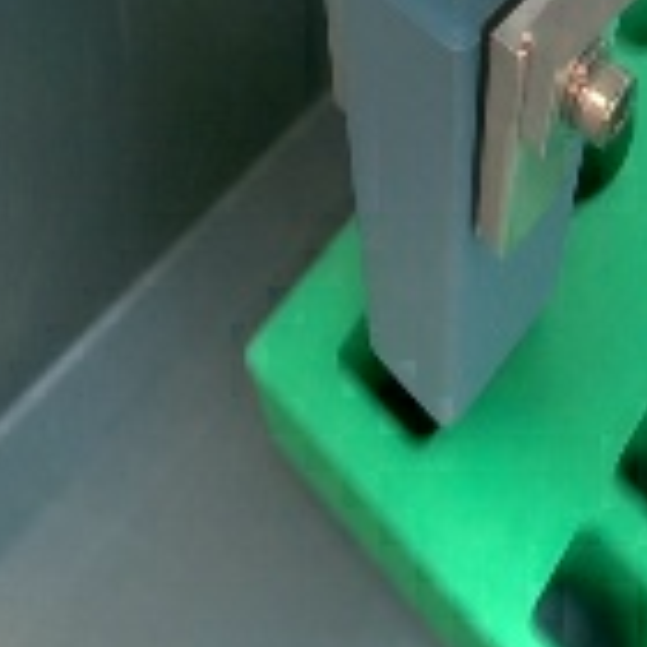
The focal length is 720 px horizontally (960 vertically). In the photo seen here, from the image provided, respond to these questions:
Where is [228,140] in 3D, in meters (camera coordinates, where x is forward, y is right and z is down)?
(0.290, -0.037, -0.055)

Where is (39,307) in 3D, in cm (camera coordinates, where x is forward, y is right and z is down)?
(26.4, -9.9, -0.5)

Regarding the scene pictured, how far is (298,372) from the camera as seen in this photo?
0.211 m

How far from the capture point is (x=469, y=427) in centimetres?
19.9

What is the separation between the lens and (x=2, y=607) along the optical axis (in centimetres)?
24.5

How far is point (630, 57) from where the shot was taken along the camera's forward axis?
242 mm

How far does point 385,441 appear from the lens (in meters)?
0.200

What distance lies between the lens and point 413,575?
0.660 ft

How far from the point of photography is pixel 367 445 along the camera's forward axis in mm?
200

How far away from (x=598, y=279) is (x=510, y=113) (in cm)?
11.5

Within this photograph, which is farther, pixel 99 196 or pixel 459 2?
pixel 99 196

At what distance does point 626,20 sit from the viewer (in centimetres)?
26.5

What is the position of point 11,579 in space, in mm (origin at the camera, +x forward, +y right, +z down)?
(249, -101, 63)

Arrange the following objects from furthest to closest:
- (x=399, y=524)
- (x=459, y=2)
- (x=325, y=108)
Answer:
(x=325, y=108) → (x=399, y=524) → (x=459, y=2)

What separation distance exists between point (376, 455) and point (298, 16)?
0.153 m

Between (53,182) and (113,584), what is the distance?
0.102 metres

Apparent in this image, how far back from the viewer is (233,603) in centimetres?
23.8

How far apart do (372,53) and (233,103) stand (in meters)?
0.170

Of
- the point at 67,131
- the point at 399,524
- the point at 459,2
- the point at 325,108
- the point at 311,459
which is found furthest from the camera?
the point at 325,108

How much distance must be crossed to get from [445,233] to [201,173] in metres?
0.168

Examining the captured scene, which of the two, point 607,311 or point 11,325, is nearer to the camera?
point 607,311

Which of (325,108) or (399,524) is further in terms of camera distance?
(325,108)
